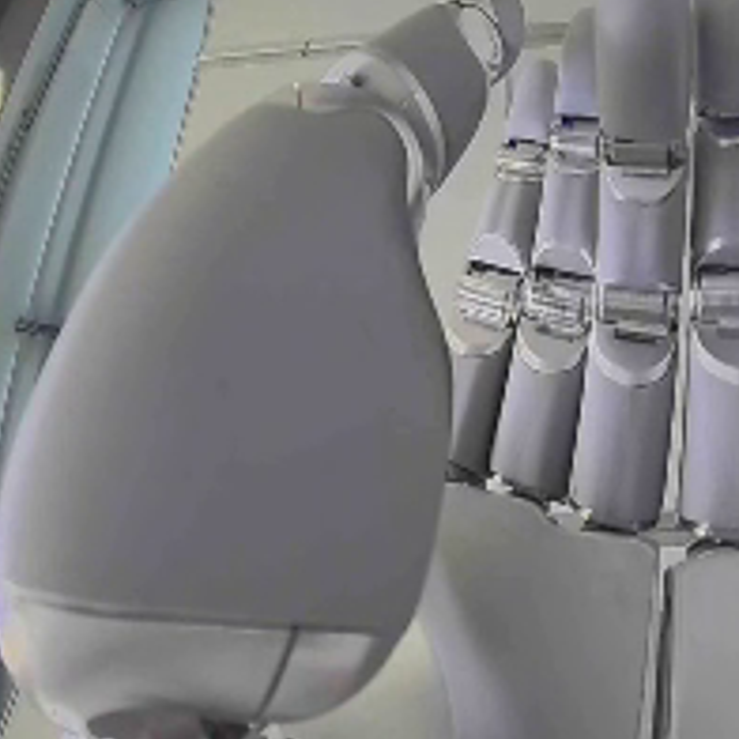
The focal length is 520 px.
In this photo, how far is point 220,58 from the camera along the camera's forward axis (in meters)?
1.15

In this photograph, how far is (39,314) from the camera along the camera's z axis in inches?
55.65

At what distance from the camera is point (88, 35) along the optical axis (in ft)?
5.00

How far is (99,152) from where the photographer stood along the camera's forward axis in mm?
1562

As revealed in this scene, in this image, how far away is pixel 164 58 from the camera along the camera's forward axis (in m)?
1.57

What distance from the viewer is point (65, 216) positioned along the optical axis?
4.898 ft

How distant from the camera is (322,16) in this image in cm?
107.0

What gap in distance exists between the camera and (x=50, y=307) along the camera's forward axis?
142.3cm

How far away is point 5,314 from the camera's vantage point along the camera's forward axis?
1.31 metres
